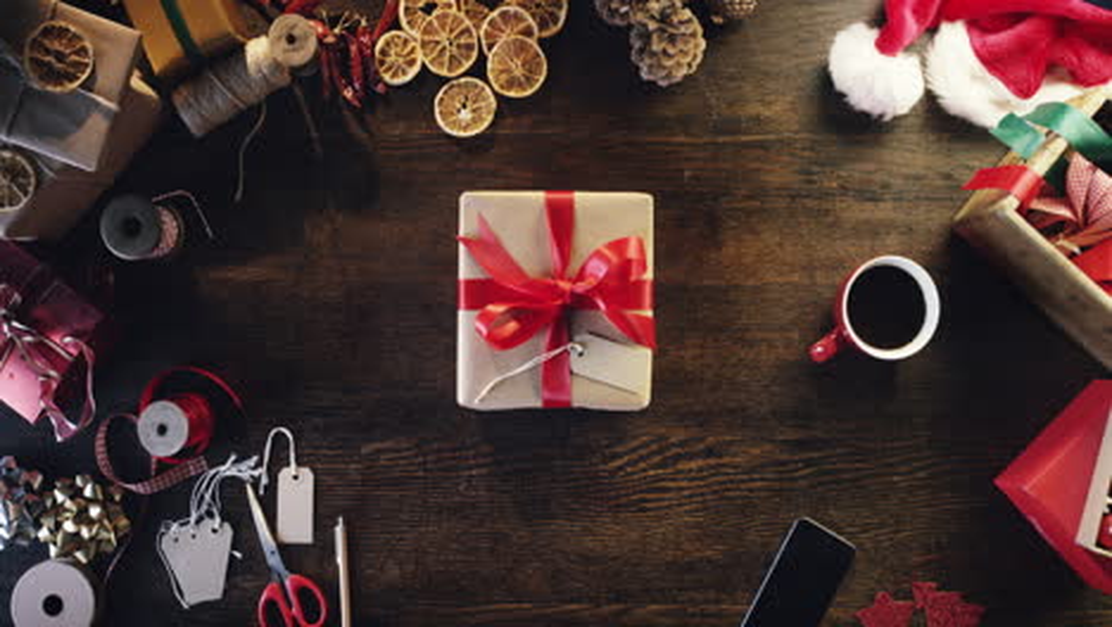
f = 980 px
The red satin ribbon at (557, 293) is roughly sixteen centimetres across.
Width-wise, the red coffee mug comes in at nine centimetres.
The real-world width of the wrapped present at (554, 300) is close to sixteen centimetres.
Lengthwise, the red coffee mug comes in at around twelve centimetres.
